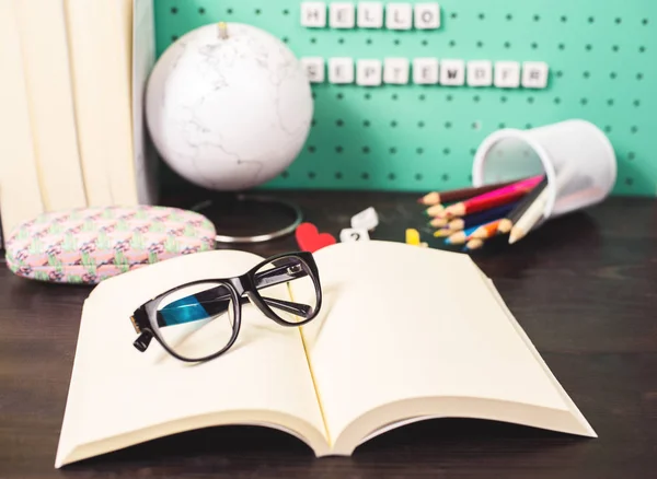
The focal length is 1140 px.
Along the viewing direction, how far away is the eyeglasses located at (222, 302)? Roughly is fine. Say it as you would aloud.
seven hundred thirteen millimetres

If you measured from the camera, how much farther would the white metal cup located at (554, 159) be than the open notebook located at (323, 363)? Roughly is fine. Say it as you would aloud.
two hundred twenty-nine millimetres

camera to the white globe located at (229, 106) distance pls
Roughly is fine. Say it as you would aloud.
eight hundred forty-nine millimetres

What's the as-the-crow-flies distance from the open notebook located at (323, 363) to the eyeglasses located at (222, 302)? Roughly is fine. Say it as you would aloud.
seventy-eight millimetres

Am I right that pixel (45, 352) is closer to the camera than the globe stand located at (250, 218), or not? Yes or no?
yes

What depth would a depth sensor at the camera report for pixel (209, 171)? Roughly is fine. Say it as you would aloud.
eight hundred eighty-two millimetres

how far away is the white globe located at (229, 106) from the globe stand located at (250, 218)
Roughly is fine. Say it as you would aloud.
one hundred thirty-three millimetres

